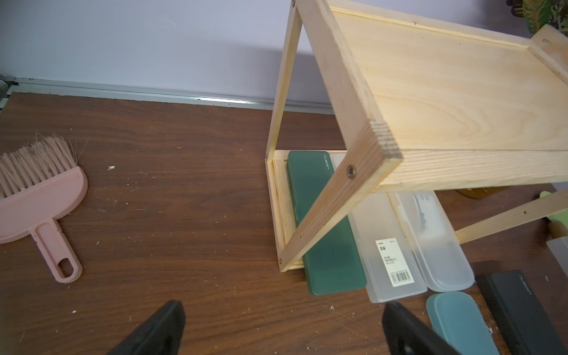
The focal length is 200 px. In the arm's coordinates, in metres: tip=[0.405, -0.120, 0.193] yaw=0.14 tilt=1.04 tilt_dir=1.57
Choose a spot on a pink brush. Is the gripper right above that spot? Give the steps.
Pink brush: at (52, 179)
Where the gripper would land: (250, 313)
Error right in the picture ≈ -0.269 m
Error up in the picture ≈ 0.141 m
Picture right, in the arm's axes = (cos(yaw), sin(yaw)) = (cos(0.14), sin(0.14)) = (0.990, 0.140)
Picture up, in the arm's axes = (-sin(yaw), cos(yaw)) = (-0.140, 0.990)
Move = error right · picture right + error up · picture up = -0.269 · (0.990, 0.140) + 0.141 · (-0.140, 0.990) = (-0.286, 0.102) m
New position = tip + move = (0.405, -0.120) + (-0.286, 0.102) = (0.119, -0.018) m
Length of the move = √((-0.286)² + 0.102²) = 0.304 m
Lined up (within 0.02 m)? 0.304 ≥ 0.02, so no
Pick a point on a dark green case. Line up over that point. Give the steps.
Dark green case: at (332, 260)
Where the gripper would land: (250, 313)
Error right in the picture ≈ 0.092 m
Error up in the picture ≈ 0.052 m
Picture right, in the arm's axes = (cos(yaw), sin(yaw)) = (cos(0.14), sin(0.14)) = (0.990, 0.140)
Picture up, in the arm's axes = (-sin(yaw), cos(yaw)) = (-0.140, 0.990)
Move = error right · picture right + error up · picture up = 0.092 · (0.990, 0.140) + 0.052 · (-0.140, 0.990) = (0.084, 0.064) m
New position = tip + move = (0.405, -0.120) + (0.084, 0.064) = (0.489, -0.056) m
Length of the move = √(0.084² + 0.064²) = 0.106 m
Already lined up (within 0.02 m)? 0.106 ≥ 0.02, so no
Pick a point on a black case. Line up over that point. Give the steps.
Black case: at (506, 306)
Where the gripper would land: (250, 313)
Error right in the picture ≈ 0.377 m
Error up in the picture ≈ 0.007 m
Picture right, in the arm's axes = (cos(yaw), sin(yaw)) = (cos(0.14), sin(0.14)) = (0.990, 0.140)
Picture up, in the arm's axes = (-sin(yaw), cos(yaw)) = (-0.140, 0.990)
Move = error right · picture right + error up · picture up = 0.377 · (0.990, 0.140) + 0.007 · (-0.140, 0.990) = (0.372, 0.060) m
New position = tip + move = (0.405, -0.120) + (0.372, 0.060) = (0.777, -0.060) m
Length of the move = √(0.372² + 0.060²) = 0.377 m
Already lined up (within 0.02 m)? 0.377 ≥ 0.02, so no
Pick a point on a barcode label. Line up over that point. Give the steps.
Barcode label: at (389, 249)
Where the gripper would land: (250, 313)
Error right in the picture ≈ 0.176 m
Error up in the picture ≈ 0.068 m
Picture right, in the arm's axes = (cos(yaw), sin(yaw)) = (cos(0.14), sin(0.14)) = (0.990, 0.140)
Picture up, in the arm's axes = (-sin(yaw), cos(yaw)) = (-0.140, 0.990)
Move = error right · picture right + error up · picture up = 0.176 · (0.990, 0.140) + 0.068 · (-0.140, 0.990) = (0.165, 0.092) m
New position = tip + move = (0.405, -0.120) + (0.165, 0.092) = (0.570, -0.028) m
Length of the move = √(0.165² + 0.092²) = 0.189 m
Already lined up (within 0.02 m)? 0.189 ≥ 0.02, so no
